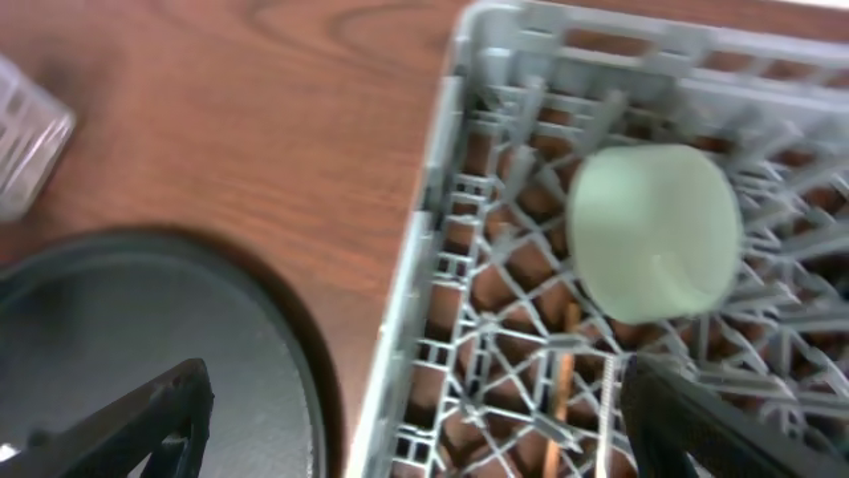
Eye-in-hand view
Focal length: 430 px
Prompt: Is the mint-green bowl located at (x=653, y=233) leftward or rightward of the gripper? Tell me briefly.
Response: For the mint-green bowl located at (x=653, y=233), it's right.

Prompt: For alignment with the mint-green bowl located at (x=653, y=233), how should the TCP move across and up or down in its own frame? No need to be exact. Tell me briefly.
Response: You'd move 124 mm to the right and 22 mm down.

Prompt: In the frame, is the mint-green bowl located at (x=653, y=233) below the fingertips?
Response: No.

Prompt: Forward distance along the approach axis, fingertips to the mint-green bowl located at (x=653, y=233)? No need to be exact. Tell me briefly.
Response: Roughly 138 mm ahead of the tips.

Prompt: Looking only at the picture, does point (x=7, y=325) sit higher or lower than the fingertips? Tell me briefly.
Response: In the picture, point (x=7, y=325) appears higher than the fingertips.

